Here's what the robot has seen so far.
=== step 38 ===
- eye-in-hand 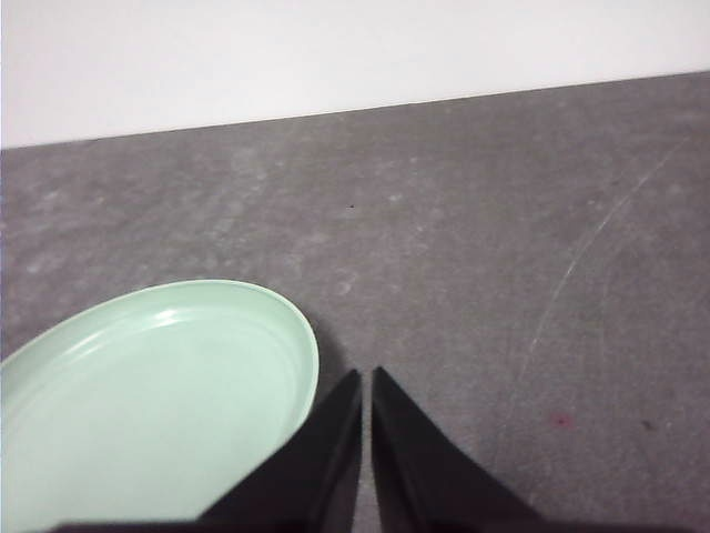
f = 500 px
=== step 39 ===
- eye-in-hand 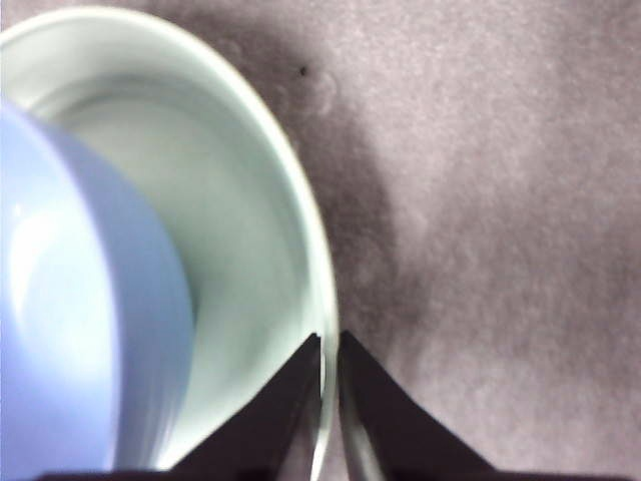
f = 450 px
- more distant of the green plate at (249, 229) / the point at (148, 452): green plate at (249, 229)
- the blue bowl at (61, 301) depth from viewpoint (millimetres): 173
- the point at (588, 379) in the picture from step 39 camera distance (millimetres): 120
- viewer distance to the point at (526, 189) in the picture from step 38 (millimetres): 447
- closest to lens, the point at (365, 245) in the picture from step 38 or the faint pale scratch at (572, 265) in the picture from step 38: faint pale scratch at (572, 265) in the picture from step 38
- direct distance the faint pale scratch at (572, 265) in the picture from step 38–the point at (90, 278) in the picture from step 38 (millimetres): 382
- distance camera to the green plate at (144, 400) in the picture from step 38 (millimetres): 293
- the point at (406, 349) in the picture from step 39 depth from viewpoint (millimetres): 136
